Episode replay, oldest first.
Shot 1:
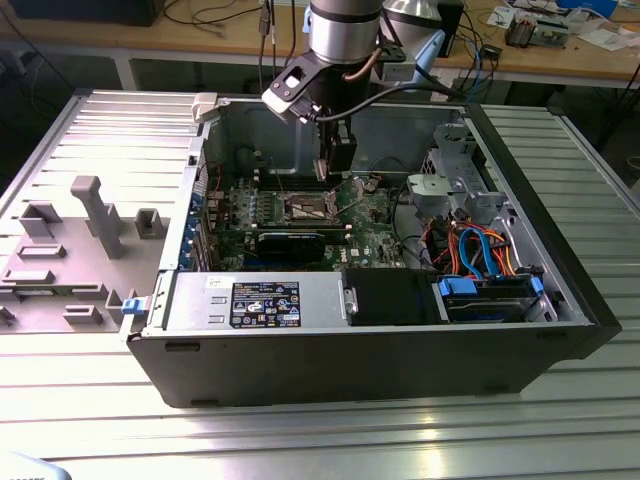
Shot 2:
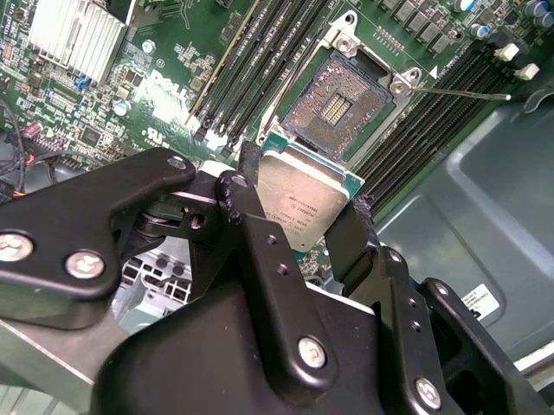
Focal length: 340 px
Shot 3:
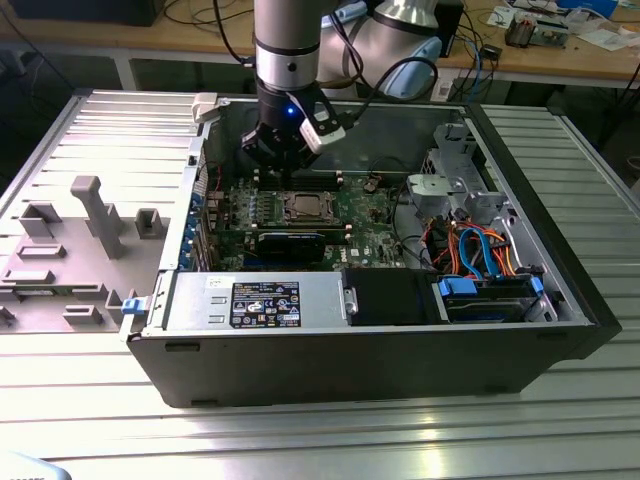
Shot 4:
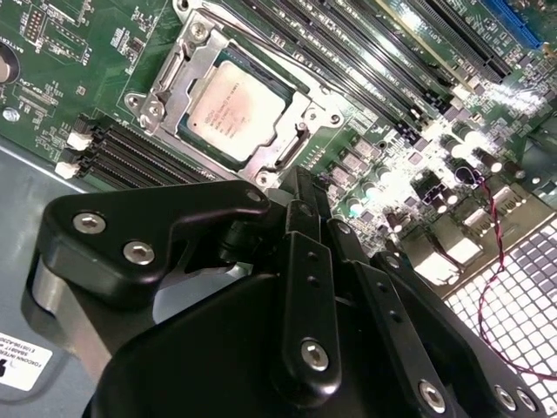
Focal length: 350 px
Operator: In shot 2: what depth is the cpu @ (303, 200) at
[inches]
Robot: 5.7 in
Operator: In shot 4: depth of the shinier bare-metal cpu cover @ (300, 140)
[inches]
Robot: 7.6 in
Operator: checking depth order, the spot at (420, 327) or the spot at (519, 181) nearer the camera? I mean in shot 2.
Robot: the spot at (420, 327)
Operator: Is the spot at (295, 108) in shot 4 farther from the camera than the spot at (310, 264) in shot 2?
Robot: no
